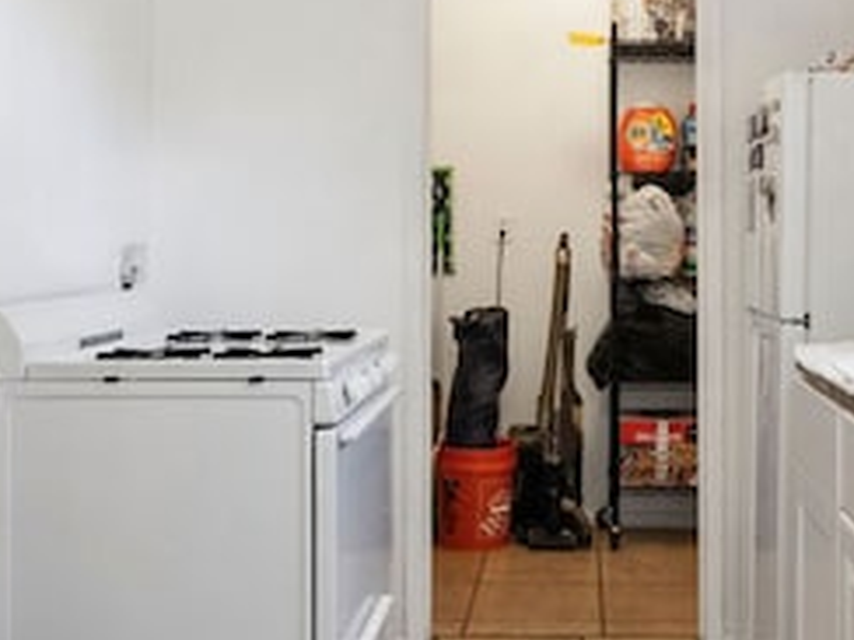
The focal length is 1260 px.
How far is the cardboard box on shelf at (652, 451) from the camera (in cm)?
452.3
